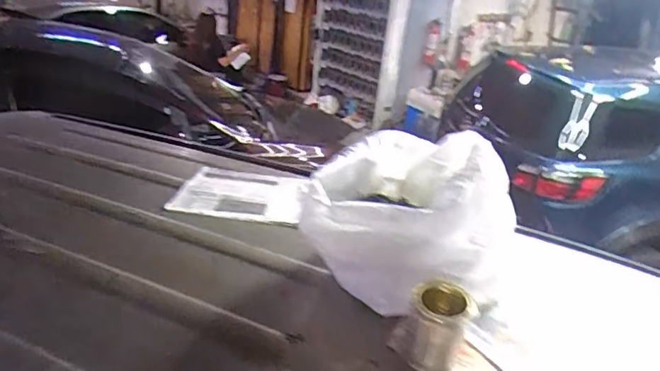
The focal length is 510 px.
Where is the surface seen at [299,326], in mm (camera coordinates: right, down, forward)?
(-53, 241, 875)

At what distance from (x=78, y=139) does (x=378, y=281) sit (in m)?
1.255

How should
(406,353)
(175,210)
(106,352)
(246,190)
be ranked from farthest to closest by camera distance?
(246,190) > (175,210) > (406,353) > (106,352)

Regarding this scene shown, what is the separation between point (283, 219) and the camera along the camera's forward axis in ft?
3.955

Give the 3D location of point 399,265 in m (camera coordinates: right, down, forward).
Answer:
(0.119, 0.137, 0.881)

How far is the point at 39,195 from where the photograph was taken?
1.245m

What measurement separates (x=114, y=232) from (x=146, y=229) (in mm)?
78

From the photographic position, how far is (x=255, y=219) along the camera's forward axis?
1208 millimetres

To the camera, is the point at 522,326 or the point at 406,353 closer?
the point at 406,353

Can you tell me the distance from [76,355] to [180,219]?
471 mm

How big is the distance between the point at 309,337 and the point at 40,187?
834 mm

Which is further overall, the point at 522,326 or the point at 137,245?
the point at 137,245

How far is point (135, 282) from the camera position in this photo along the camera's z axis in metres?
0.955

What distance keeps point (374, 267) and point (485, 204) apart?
22.3 centimetres

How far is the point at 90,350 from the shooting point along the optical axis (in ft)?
2.556

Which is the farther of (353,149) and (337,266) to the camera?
(353,149)

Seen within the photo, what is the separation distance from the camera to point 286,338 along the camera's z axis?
2.739 ft

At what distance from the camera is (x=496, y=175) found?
0.913 m

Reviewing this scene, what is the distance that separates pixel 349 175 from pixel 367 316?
0.932 ft

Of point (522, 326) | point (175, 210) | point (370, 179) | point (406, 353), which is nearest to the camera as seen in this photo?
point (406, 353)

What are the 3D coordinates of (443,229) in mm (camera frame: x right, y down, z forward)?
(191, 74, 857)

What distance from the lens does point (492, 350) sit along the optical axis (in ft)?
2.769

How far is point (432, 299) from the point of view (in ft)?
2.717
